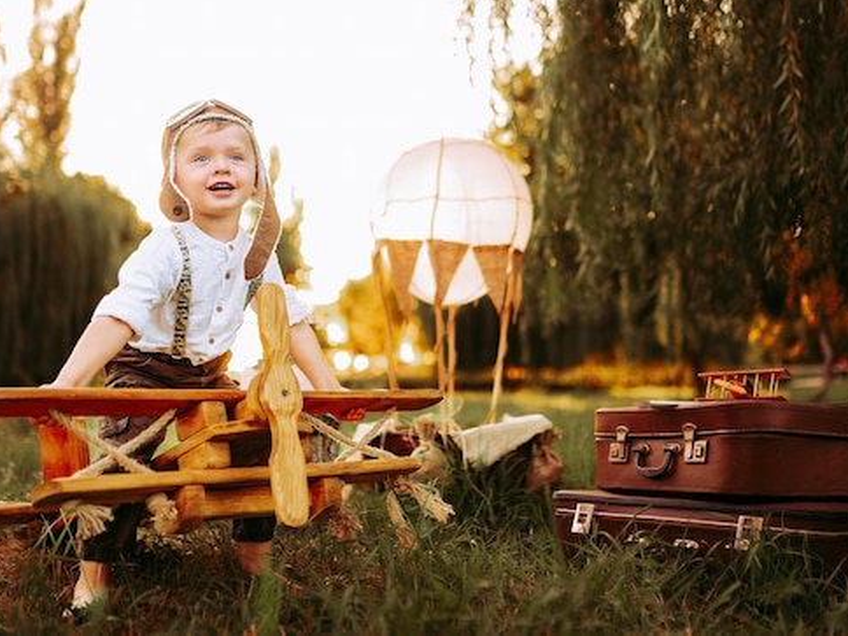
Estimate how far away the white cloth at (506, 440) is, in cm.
398.2
